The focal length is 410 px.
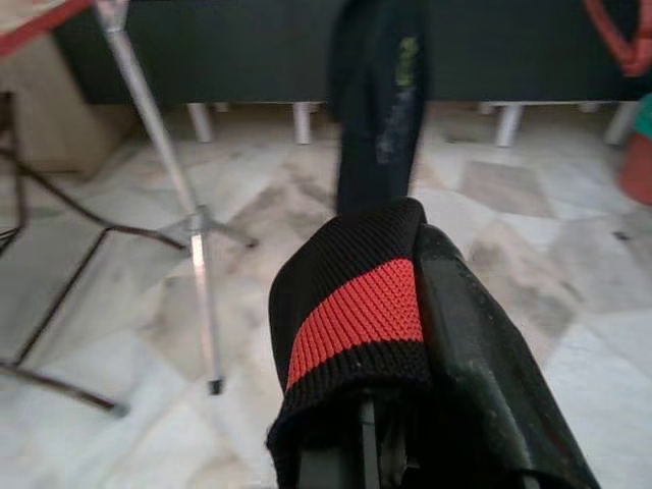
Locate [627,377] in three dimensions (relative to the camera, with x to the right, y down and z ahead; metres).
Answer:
(0.631, 0.292, 0.862)

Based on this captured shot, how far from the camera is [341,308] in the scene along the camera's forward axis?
6.3cm

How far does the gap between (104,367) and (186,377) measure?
0.201 metres

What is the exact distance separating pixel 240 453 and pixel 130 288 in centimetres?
54.1

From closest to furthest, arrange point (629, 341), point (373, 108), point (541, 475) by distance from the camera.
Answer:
1. point (541, 475)
2. point (373, 108)
3. point (629, 341)

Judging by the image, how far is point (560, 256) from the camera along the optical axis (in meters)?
1.092

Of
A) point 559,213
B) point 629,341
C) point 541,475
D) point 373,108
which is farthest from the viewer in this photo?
point 559,213

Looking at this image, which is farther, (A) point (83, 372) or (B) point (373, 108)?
(A) point (83, 372)

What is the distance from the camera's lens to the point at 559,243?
112.4 centimetres

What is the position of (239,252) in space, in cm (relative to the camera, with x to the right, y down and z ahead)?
(-24.6, 3.9, 116.8)

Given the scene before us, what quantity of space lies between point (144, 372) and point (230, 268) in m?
0.334

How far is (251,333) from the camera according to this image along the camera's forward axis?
0.981 meters

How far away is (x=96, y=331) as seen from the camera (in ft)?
3.298

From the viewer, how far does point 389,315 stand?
0.062 metres

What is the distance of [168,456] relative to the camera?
81.0 centimetres

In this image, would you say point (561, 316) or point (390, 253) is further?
point (561, 316)

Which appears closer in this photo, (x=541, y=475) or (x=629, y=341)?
(x=541, y=475)

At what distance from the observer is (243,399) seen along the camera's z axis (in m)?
0.873

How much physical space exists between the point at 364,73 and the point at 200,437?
2.458 feet

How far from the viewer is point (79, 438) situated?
84.5cm

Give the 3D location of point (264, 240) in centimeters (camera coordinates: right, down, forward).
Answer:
(-18.0, 0.7, 119.1)

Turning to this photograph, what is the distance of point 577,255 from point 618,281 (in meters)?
0.112

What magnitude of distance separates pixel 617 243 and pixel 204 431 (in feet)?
3.735
